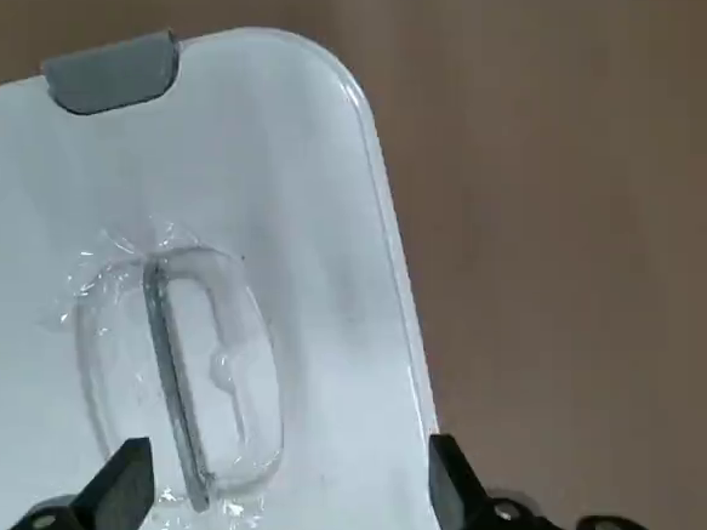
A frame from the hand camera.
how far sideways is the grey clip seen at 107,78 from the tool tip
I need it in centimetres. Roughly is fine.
9 centimetres left, approximately.
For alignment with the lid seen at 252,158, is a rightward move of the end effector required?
No
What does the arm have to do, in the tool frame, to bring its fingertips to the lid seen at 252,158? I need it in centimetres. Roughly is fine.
It's 2 centimetres left, 10 centimetres up and 8 centimetres forward.
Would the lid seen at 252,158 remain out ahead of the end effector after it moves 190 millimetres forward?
No
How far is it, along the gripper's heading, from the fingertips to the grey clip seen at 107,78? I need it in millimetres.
Something like 79 millimetres.
